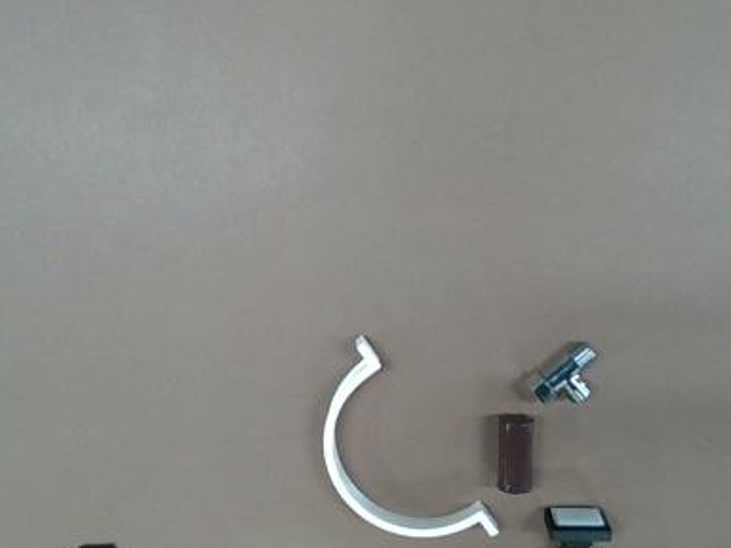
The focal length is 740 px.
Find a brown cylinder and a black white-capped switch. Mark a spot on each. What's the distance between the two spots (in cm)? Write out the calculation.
Brown cylinder: pixel (514, 478), depth ≈ 60.4 cm
Black white-capped switch: pixel (581, 526), depth ≈ 60.9 cm
Gap across the image ≈ 6.9 cm
Depth gap = 60.9 - 60.4 = 0.5 cm
Straight-line distance = √(gap across the image² + depth gap²) = √(6.9² + 0.5²) = 6.9 cm
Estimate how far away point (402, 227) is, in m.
0.606
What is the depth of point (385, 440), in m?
0.631
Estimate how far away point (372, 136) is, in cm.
59.6
